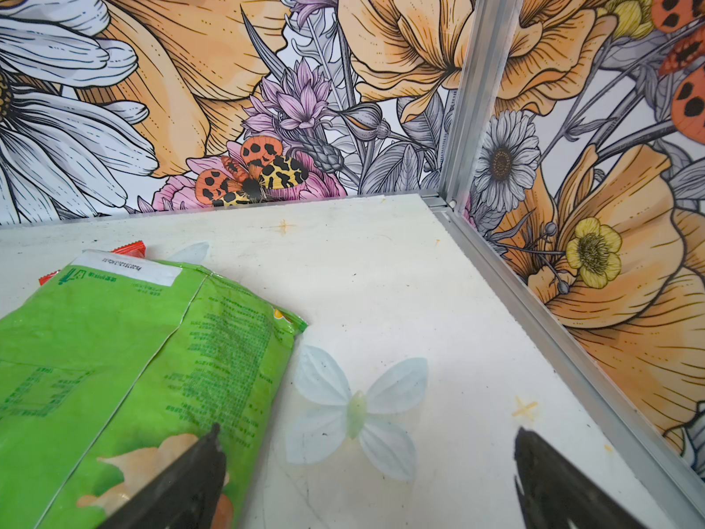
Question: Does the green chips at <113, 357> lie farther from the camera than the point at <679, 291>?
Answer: No.

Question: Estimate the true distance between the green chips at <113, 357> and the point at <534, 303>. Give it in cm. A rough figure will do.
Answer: 38

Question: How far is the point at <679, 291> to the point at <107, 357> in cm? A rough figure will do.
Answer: 40

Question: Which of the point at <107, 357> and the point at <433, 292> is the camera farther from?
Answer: point at <433, 292>

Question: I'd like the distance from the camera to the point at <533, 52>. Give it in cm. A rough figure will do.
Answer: 33

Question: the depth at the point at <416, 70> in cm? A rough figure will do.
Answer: 40

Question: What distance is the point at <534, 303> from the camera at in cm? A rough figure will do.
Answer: 33

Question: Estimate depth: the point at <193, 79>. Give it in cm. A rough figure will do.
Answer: 35

